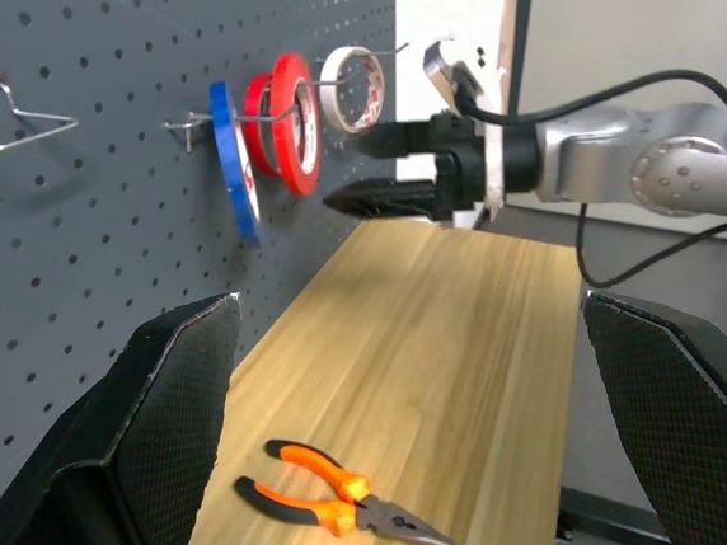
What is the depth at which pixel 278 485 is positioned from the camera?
0.362 meters

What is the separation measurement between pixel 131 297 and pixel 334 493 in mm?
194

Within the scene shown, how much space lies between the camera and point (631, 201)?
0.328 m

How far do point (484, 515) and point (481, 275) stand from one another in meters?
0.289

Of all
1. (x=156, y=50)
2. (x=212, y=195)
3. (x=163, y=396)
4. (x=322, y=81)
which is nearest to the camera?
(x=163, y=396)

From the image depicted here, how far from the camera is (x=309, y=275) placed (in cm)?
56.2

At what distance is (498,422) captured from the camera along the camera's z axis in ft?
1.344

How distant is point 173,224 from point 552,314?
379mm

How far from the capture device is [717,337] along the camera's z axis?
74 millimetres

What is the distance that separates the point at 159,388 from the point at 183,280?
0.310m

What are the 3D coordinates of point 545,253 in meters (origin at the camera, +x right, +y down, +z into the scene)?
(0.225, -0.024, 0.616)

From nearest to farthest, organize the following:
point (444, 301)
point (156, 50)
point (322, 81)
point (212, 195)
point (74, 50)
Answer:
point (74, 50), point (156, 50), point (212, 195), point (322, 81), point (444, 301)

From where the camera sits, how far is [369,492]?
347 mm

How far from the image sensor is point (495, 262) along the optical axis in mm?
600

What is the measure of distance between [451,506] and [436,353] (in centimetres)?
15.1

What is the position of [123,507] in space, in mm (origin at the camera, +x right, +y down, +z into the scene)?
(-29, 29, 61)

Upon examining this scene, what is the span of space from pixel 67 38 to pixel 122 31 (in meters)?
0.036

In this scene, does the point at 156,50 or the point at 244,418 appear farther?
the point at 244,418

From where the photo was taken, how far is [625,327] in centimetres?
8.8

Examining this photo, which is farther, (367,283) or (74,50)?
(367,283)

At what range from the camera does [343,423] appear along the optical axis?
1.341 ft

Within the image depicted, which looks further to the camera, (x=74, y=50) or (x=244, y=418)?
(x=244, y=418)

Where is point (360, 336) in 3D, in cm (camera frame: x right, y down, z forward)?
(-0.3, 6.2, 49.3)
